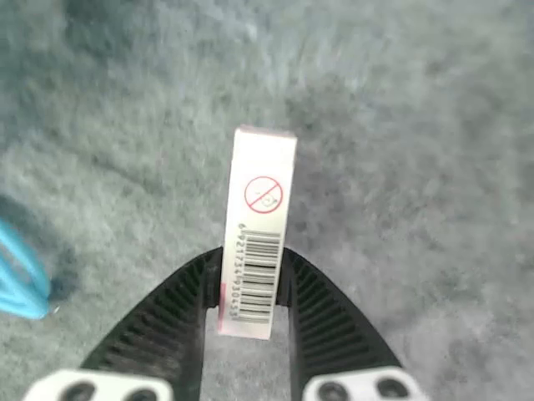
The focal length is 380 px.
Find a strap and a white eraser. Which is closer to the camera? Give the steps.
Strap: at (32, 302), depth ≈ 14.6 cm
White eraser: at (261, 209), depth ≈ 10.8 cm
Comparison: 10.8 < 14.6
Closer: white eraser
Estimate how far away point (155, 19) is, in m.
0.12
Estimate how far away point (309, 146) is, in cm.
12.9
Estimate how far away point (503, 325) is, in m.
0.16
